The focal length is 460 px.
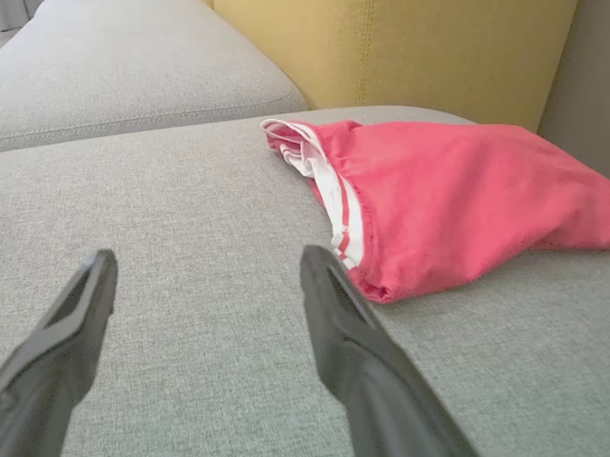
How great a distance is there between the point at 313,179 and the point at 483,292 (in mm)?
129

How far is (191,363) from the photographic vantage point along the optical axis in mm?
199

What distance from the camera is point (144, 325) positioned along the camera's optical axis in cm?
21.2

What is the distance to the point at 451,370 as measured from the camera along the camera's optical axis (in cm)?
21.6

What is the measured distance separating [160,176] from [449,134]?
20.2cm

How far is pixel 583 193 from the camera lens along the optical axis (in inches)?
12.37

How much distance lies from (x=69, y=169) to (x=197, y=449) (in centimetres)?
26.0

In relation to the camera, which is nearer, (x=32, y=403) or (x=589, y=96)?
(x=32, y=403)

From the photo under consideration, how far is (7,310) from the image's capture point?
0.208 meters

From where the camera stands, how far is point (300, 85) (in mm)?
733

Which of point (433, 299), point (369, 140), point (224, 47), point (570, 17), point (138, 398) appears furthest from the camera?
point (224, 47)

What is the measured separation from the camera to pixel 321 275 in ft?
0.317

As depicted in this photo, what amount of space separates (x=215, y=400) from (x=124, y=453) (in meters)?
0.041

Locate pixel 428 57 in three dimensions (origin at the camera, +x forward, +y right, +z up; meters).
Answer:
(0.616, 0.150, 0.213)

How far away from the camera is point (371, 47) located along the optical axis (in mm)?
602

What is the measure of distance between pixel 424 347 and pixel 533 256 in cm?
10.3

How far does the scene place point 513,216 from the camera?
281 millimetres

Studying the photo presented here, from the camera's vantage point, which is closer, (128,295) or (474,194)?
(128,295)

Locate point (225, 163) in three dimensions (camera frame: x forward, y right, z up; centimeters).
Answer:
(35.7, -6.2, 5.1)

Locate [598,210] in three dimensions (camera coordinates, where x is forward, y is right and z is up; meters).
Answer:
(0.306, 0.167, 0.011)

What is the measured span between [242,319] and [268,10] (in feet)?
2.632

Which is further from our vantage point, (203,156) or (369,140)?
(203,156)

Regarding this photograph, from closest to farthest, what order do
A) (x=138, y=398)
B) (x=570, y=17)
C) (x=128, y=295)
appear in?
(x=138, y=398) < (x=128, y=295) < (x=570, y=17)
